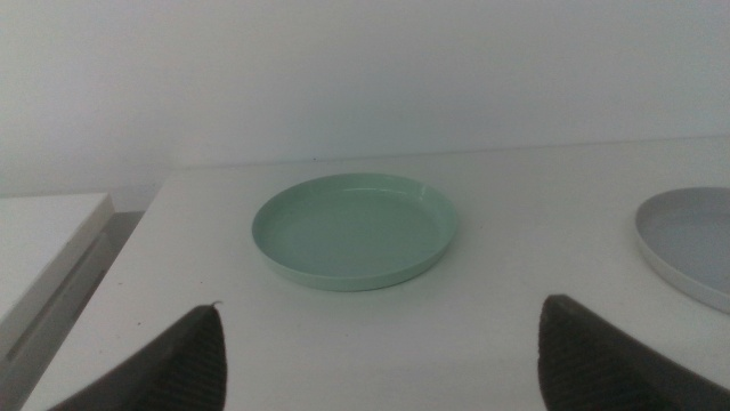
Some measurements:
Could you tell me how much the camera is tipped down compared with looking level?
29 degrees
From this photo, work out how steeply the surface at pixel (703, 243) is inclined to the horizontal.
1 degree
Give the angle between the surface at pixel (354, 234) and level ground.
0 degrees
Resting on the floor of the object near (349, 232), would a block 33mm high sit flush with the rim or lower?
No
